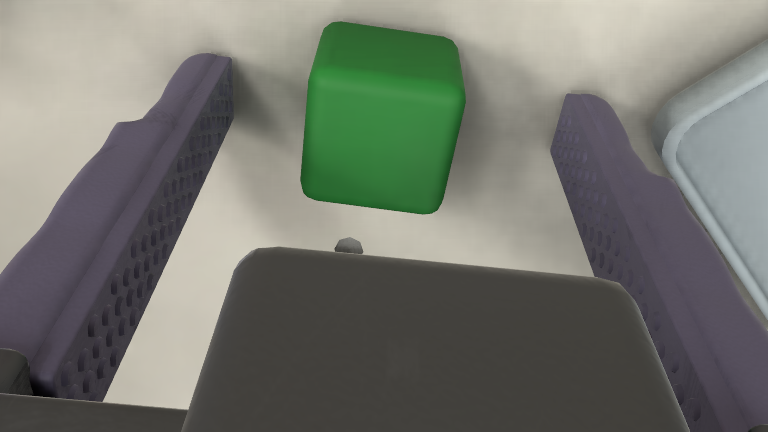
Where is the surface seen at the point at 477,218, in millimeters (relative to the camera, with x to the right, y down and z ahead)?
(26, 1, 186)

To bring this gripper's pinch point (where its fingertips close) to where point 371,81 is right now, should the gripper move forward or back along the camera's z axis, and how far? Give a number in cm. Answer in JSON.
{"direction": "back", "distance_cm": 3.7}

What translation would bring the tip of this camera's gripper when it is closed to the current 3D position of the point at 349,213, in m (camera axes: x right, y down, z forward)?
(-0.013, 0.027, 0.020)

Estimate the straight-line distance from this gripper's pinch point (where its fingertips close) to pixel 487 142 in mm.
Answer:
26

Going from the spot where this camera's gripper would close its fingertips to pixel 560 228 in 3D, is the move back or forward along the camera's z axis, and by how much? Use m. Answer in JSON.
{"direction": "forward", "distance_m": 0.021}

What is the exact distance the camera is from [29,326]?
8.3 centimetres

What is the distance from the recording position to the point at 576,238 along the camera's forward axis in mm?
189

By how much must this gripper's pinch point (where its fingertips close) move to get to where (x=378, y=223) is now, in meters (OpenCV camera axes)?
(-0.005, 0.030, 0.021)

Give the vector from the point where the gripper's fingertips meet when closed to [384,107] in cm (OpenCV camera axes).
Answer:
(-0.3, 0.6, -3.5)

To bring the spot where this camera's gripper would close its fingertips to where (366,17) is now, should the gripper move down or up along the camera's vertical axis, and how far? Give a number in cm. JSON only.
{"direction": "up", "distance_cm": 1.8}

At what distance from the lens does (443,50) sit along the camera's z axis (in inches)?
5.71

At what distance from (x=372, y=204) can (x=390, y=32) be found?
0.039m

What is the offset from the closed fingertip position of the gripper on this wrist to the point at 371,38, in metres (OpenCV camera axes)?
(-0.006, -0.011, -0.021)

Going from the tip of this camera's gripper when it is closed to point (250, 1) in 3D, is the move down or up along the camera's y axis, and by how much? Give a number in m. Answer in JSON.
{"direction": "up", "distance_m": 0.021}

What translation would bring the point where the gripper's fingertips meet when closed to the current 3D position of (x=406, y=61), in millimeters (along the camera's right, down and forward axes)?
(1, -4, -29)

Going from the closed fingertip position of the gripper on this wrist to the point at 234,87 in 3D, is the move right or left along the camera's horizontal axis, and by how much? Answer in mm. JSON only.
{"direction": "left", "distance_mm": 40}

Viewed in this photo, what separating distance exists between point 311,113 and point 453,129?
0.029 m

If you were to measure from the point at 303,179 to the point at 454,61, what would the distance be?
4.1 cm

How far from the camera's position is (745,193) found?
175mm

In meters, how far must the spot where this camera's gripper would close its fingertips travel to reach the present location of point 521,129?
0.032
